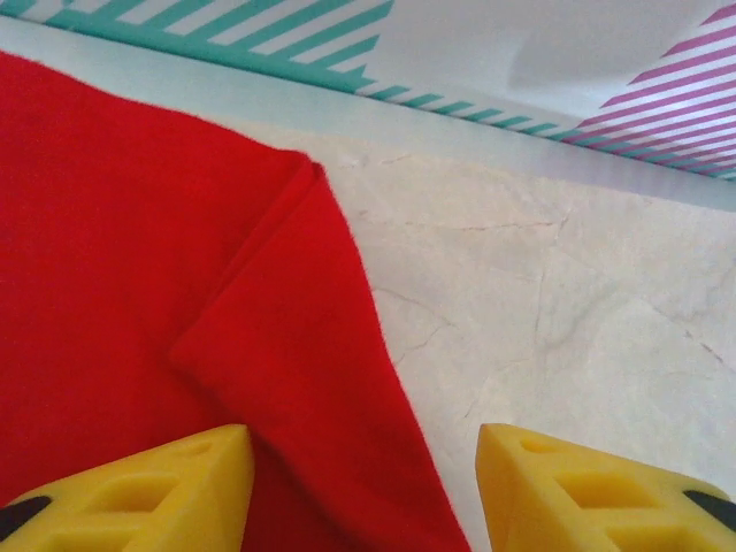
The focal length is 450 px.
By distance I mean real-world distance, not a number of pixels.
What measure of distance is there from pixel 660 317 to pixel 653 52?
0.276ft

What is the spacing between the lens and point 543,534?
0.063 meters

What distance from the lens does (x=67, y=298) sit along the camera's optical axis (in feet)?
0.302

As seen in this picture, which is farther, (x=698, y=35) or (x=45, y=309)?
(x=698, y=35)

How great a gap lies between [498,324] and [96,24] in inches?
5.71

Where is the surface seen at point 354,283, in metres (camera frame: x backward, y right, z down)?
(-0.105, -0.002, 0.001)

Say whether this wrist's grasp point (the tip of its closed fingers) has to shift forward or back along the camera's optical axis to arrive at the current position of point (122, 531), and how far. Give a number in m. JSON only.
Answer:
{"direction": "back", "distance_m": 0.035}

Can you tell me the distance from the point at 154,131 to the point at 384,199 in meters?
0.062

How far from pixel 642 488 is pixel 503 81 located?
0.130m

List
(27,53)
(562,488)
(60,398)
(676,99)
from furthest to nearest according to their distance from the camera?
(676,99)
(27,53)
(60,398)
(562,488)

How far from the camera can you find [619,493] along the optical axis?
0.226ft

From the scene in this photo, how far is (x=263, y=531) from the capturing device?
0.092m

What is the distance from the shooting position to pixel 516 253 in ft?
0.447

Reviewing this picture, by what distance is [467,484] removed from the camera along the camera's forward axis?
0.111 metres

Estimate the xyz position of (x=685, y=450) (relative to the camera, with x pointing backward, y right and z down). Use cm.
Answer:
(-13.5, 9.8, 5.2)

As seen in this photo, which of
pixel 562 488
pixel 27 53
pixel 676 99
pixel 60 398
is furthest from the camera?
pixel 676 99

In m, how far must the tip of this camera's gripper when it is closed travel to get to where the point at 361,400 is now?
0.010

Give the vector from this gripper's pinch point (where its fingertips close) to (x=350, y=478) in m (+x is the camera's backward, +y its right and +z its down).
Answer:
(-0.002, -0.003, 0.007)

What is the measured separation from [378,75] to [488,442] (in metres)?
0.119

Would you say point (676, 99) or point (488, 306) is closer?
point (488, 306)

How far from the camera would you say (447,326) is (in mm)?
122

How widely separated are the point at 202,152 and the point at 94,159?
2.4 cm

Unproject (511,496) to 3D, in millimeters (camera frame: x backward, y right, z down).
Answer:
(-75, 25, 37)

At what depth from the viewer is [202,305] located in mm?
100

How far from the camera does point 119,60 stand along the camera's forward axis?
13.1 cm

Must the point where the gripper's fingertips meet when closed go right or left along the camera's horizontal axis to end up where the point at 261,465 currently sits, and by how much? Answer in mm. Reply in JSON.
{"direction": "left", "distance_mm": 22}

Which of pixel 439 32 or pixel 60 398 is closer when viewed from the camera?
pixel 60 398
